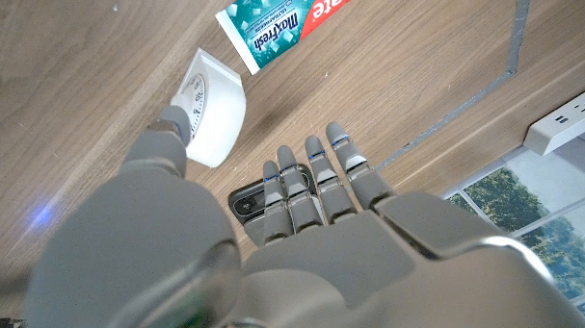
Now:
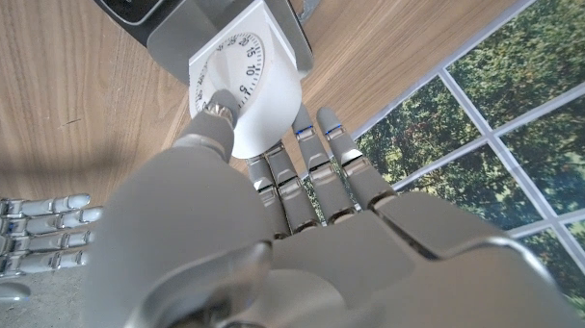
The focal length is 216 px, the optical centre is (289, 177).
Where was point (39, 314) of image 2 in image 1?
out of view
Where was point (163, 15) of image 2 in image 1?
[261, 214]
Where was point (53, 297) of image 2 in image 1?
out of view
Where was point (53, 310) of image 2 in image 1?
out of view
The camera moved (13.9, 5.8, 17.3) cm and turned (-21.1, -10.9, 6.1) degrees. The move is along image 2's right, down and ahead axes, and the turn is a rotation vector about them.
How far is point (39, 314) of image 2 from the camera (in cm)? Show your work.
Match in image 1: out of view, so can't triangulate
Depth by eye: about 57.8 cm
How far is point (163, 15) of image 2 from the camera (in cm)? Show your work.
Match in image 1: (261, 214)
Lens distortion: small, but non-square pixels can throw off triangulation
Depth by eye: about 19.9 cm
